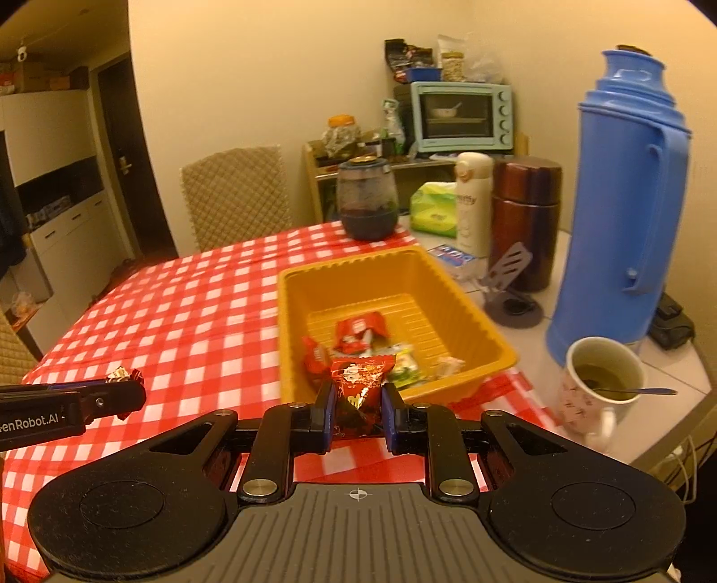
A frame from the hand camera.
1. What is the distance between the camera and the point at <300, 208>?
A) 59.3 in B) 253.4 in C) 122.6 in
A) 59.3 in
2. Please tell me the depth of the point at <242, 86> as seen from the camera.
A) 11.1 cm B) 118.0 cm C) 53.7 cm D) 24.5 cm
B) 118.0 cm
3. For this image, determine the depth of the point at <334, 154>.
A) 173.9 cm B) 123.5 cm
B) 123.5 cm
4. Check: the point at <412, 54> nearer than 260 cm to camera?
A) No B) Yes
B) Yes
